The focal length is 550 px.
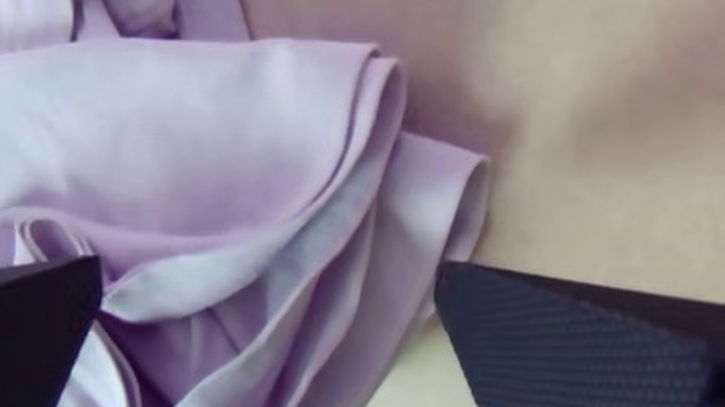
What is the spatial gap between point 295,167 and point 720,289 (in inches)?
4.43

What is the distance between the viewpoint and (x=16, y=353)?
7.0 cm

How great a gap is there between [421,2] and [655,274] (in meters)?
0.092

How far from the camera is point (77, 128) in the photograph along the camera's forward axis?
149 millimetres

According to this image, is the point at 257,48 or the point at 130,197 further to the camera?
the point at 130,197

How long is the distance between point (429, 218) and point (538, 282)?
37 millimetres

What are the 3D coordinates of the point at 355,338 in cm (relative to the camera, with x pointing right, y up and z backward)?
(-0.1, -3.2, -12.6)

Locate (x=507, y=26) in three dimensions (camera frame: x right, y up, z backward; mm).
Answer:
(36, 42, -126)

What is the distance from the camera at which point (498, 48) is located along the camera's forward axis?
5.06 inches

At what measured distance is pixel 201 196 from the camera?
135mm

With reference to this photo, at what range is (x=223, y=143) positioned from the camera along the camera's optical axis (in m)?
0.129

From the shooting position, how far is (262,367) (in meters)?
0.126

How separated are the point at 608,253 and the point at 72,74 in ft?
0.521

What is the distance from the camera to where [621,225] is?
128 millimetres

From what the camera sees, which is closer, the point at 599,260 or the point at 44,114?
the point at 599,260

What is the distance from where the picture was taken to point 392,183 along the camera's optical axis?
4.68 inches

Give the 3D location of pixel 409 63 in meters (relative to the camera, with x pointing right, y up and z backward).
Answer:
(0.013, 0.036, -0.140)

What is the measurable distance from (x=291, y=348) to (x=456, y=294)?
0.149ft

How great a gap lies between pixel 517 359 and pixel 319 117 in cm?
6.4

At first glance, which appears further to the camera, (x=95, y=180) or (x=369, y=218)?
(x=95, y=180)

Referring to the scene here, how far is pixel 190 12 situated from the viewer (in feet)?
0.517
